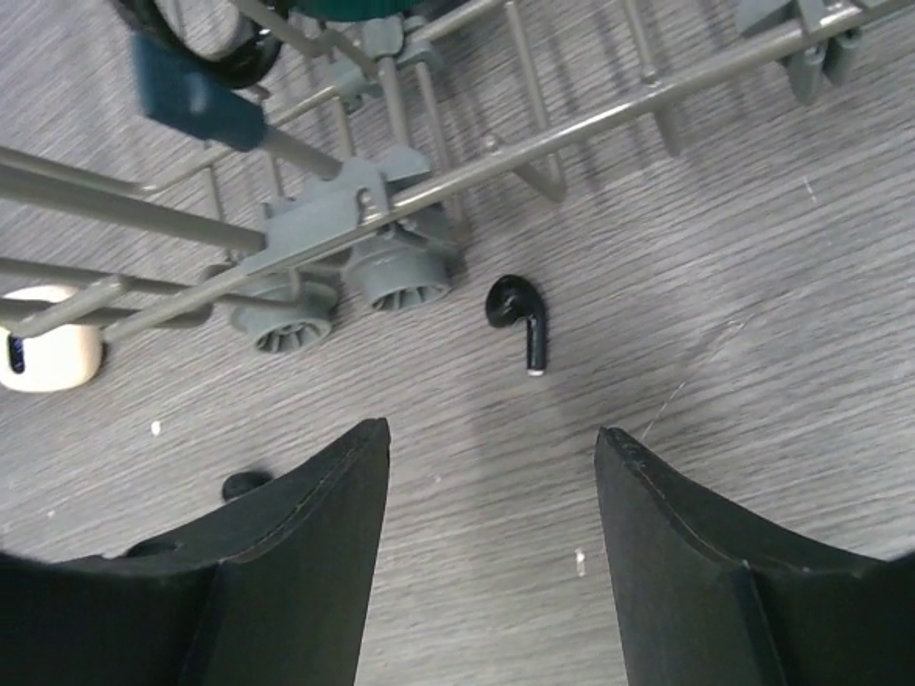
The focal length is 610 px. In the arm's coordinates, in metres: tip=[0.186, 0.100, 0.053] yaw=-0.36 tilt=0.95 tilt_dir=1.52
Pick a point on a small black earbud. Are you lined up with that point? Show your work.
Small black earbud: at (515, 300)
Spot straight below the gripper: (550, 432)
Offset right in the image ~ -0.008 m
Offset up in the image ~ 0.041 m
Image right, in the arm's axes = (cos(yaw), sin(yaw)) = (cos(-0.36), sin(-0.36)) = (0.936, -0.352)
Image up, in the arm's axes = (-sin(yaw), cos(yaw)) = (0.352, 0.936)
Move = offset right * image right + offset up * image up = -0.008 * (0.936, -0.352) + 0.041 * (0.352, 0.936) = (0.007, 0.041) m
Target = tip + move = (0.186, 0.100) + (0.007, 0.041) = (0.193, 0.141) m
Distance to move = sqrt(0.007**2 + 0.041**2) = 0.042 m
Lined up (within 0.02 m)? 0.042 >= 0.02, so no
